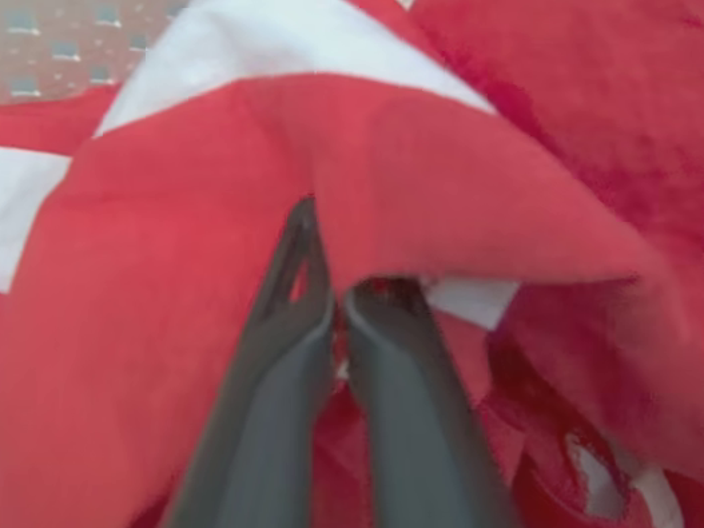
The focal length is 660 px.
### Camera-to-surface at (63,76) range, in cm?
14.4cm

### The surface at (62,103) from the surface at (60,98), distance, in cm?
0.5cm

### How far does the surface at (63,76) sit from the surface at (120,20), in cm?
1.9cm

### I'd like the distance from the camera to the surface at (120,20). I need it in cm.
13.9cm

